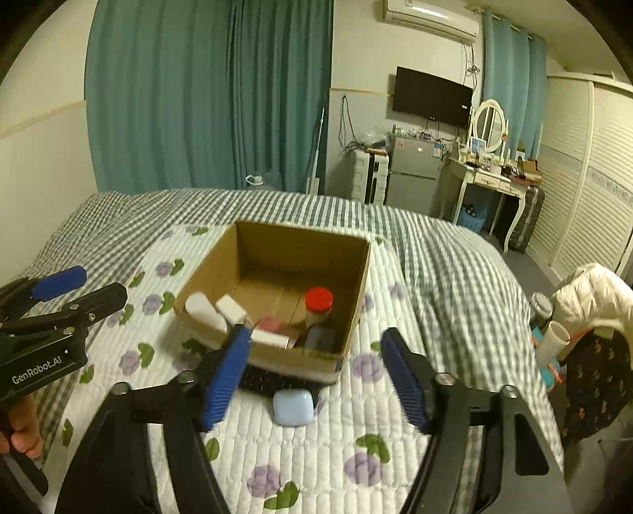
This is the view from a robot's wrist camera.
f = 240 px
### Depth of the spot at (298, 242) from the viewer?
approximately 38.6 centimetres

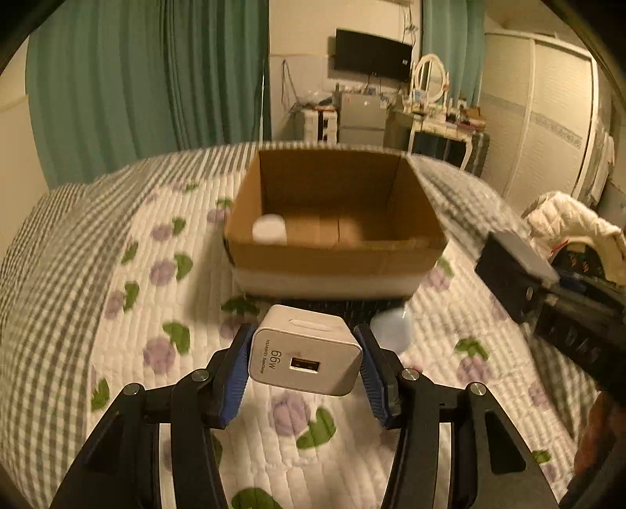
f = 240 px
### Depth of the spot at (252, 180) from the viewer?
approximately 29.2 centimetres

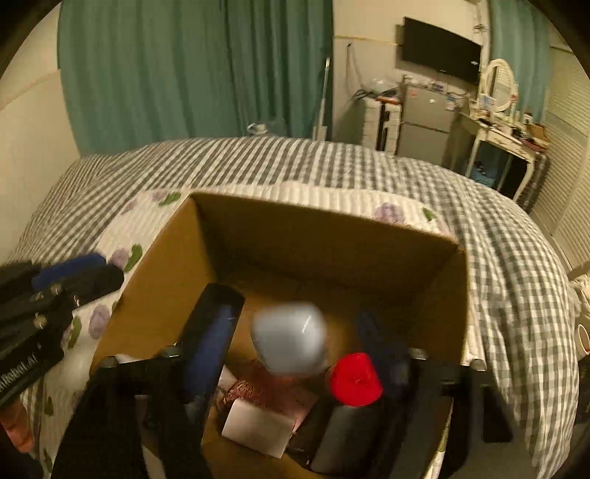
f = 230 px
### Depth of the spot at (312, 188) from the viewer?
approximately 33.6 centimetres

